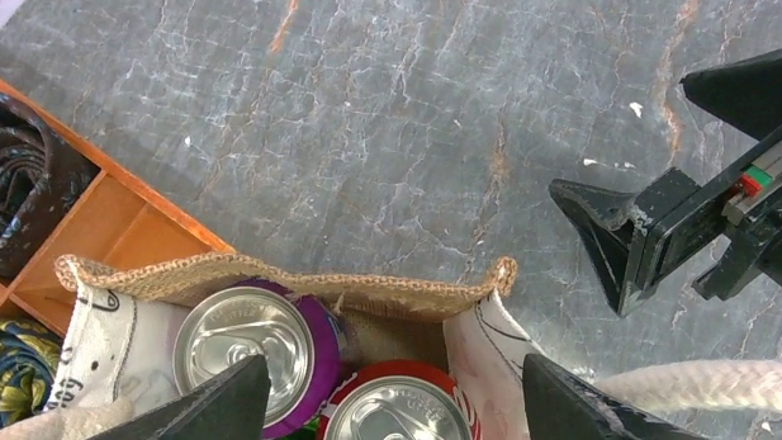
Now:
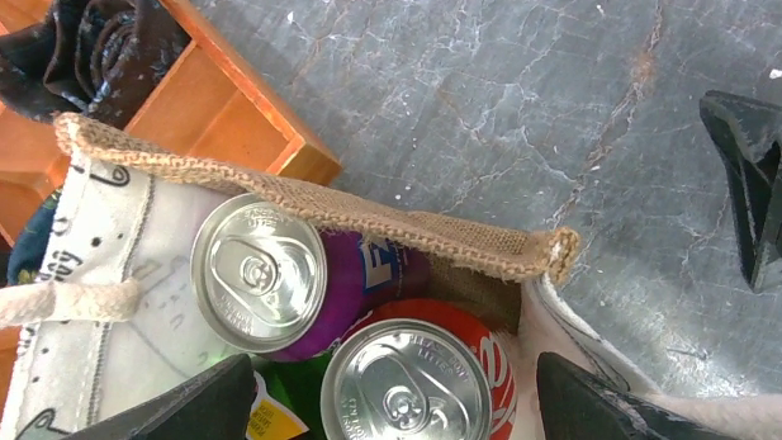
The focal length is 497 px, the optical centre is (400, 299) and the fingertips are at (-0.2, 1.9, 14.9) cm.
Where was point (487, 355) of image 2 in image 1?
[459, 399]
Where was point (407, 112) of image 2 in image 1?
[314, 214]
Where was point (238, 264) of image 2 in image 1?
[223, 354]
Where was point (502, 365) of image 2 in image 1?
[470, 407]
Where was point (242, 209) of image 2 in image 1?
[218, 305]
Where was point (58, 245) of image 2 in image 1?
[65, 373]
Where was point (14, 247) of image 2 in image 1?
out of view
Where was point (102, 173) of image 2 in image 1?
[100, 301]
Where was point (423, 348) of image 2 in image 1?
[409, 399]
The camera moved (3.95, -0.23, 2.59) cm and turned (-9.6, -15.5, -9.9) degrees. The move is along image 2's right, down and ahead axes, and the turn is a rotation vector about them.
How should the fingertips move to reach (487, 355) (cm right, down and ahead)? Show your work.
Same point in image 1: (459, 399)
Lens distortion: small
Corrected for the turn = (459, 399) rotated by (9.6, 15.5, 9.9) degrees = (588, 339)
Shift in x = 588 − 487 = 101 px
Pixels from centre = 588 − 400 = 188 px
Depth = (focal length × move right − pixels from centre × move ahead) ÷ shift = (497 × 3.95 − 188 × 2.59) ÷ 101 = (1963.15 − 486.92) ÷ 101 = 1476.23 ÷ 101 = 14.6 cm
Right of the camera = (x − centre x) × depth ÷ focal length = (487 − 400) × 14.6 ÷ 497 = 2.6 cm
Down from the camera = (y − centre y) × depth ÷ focal length = (355 − 299) × 14.6 ÷ 497 = 1.6 cm
Offset = (right, down, depth) − fingertips = (2.6, 1.6, 14.6) − (-0.2, 1.9, 14.9) = (2.8, -0.3, -0.3) cm
Is that point where the fingertips would close? maybe
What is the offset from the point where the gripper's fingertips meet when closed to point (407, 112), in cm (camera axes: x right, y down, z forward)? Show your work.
Same point in image 1: (314, 214)
Lens distortion: small
Corrected for the turn = (314, 214) rotated by (9.6, 15.5, 9.9) degrees = (472, 123)
Shift in x = 472 − 407 = 65 px
Pixels from centre = 472 − 400 = 72 px
Depth = (focal length × move right − pixels from centre × move ahead) ÷ shift = (497 × 3.95 − 72 × 2.59) ÷ 65 = (1963.15 − 186.48) ÷ 65 = 1776.67 ÷ 65 = 27.3 cm
Right of the camera = (x − centre x) × depth ÷ focal length = (407 − 400) × 27.3 ÷ 497 = 0.4 cm
Down from the camera = (y − centre y) × depth ÷ focal length = (112 − 299) × 27.3 ÷ 497 = -10.3 cm
Offset = (right, down, depth) − fingertips = (0.4, -10.3, 27.3) − (-0.2, 1.9, 14.9) = (0.6, -12.2, 12.4) cm
Is that point where the fingertips would close? no
